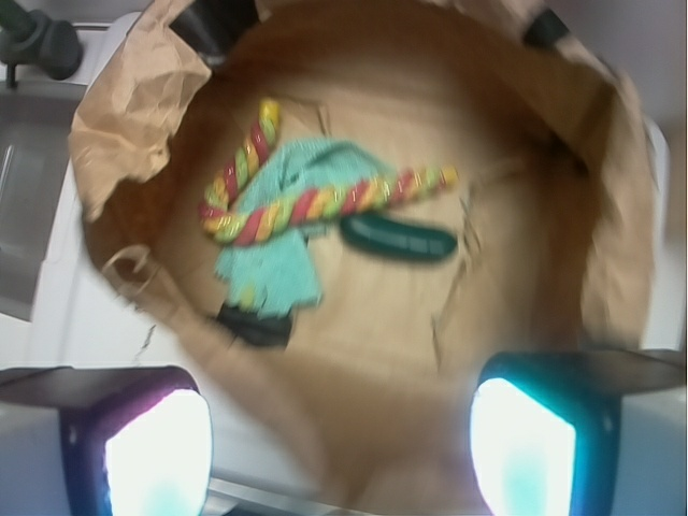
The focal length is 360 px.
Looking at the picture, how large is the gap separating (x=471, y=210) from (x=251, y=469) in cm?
23.1

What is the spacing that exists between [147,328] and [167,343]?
0.68 inches

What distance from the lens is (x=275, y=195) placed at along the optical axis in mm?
224

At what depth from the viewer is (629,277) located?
13.2cm

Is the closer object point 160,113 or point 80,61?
point 160,113

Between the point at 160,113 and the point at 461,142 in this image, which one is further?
the point at 461,142

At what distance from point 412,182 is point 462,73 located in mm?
75

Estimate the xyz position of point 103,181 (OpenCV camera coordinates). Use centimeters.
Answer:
(-9.0, -3.3, 13.8)

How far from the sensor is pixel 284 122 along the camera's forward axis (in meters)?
0.24

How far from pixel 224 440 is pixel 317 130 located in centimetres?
21.9

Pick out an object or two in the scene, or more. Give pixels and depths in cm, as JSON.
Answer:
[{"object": "plastic pickle", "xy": [400, 240], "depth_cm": 22.7}]

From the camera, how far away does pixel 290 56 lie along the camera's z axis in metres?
0.23

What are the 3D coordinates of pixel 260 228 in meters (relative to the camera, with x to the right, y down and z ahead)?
(-0.041, -0.022, 0.221)

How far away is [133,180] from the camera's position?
0.480 ft

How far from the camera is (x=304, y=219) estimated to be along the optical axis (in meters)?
0.23

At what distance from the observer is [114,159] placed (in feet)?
0.46

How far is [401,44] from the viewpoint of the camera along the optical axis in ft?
0.71
